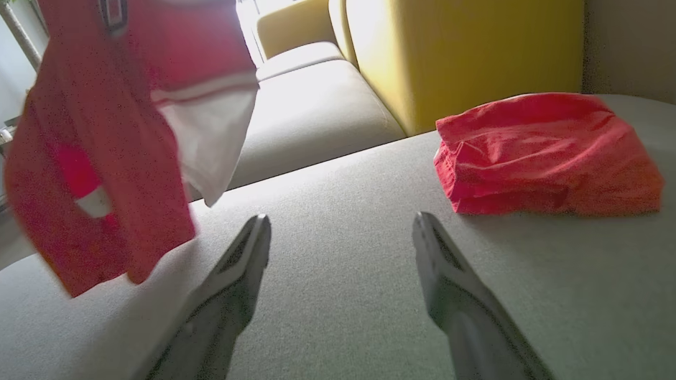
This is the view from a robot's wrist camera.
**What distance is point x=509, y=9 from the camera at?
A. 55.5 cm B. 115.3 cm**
A

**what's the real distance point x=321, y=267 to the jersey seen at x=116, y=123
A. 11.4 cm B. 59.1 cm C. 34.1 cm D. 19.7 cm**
D

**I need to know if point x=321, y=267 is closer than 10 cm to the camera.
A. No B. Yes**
A

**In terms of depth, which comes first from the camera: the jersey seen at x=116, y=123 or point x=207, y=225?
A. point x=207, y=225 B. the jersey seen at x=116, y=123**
B

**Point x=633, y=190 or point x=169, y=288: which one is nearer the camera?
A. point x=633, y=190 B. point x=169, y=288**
A

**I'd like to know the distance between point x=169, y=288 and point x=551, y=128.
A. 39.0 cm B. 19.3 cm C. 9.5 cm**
A

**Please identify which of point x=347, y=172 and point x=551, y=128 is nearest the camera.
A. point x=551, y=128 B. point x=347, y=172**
A

